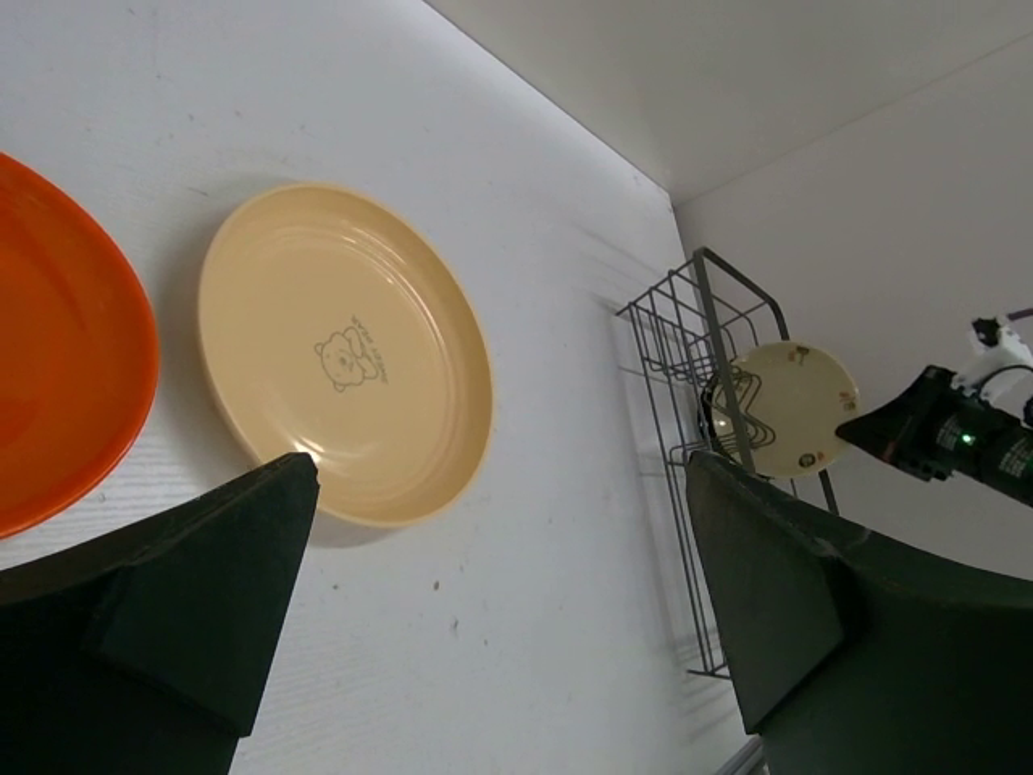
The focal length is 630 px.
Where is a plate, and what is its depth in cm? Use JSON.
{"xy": [342, 346], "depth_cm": 36.4}
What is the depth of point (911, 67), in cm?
73.8
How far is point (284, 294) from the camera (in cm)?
34.0
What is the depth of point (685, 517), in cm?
65.9
